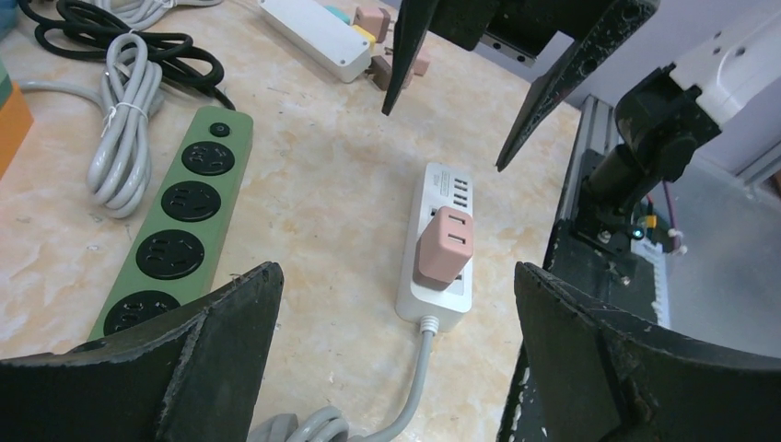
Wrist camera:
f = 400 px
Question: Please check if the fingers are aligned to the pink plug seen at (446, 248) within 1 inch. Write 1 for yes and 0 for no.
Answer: 0

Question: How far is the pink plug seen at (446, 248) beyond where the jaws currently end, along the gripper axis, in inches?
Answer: The pink plug seen at (446, 248): 2.7 inches.

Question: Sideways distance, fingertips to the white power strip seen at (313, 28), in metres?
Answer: From here, 0.100 metres left.

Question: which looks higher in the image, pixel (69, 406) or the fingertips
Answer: The fingertips are higher in the image.

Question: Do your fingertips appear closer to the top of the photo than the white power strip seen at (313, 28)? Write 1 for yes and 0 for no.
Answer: 0.

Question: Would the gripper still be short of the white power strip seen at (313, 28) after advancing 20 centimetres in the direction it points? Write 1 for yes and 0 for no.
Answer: 1

